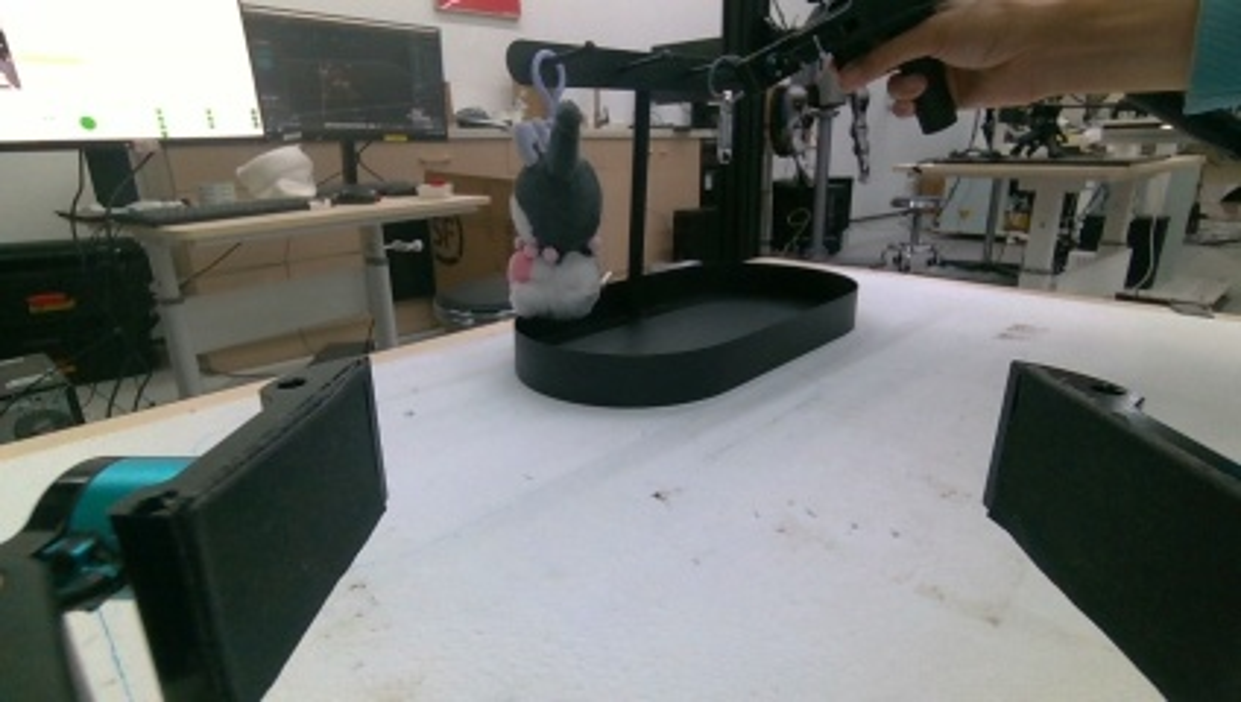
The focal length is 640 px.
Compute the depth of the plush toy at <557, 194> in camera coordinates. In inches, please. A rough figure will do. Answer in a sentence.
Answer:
In camera coordinates, the plush toy at <557, 194> has a depth of 14 inches.
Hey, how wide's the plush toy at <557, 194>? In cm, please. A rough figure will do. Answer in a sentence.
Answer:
The breadth of the plush toy at <557, 194> is about 5 centimetres.
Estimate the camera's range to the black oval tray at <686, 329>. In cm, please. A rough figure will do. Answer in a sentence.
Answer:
Seen from the camera, the black oval tray at <686, 329> lies at a depth of 48 centimetres.
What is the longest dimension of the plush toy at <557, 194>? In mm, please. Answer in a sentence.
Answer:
Judging from the image, the plush toy at <557, 194> is about 126 millimetres long.
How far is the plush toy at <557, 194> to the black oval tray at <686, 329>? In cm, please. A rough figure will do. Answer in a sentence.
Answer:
The vector from the plush toy at <557, 194> to the black oval tray at <686, 329> has a length of 16 centimetres.
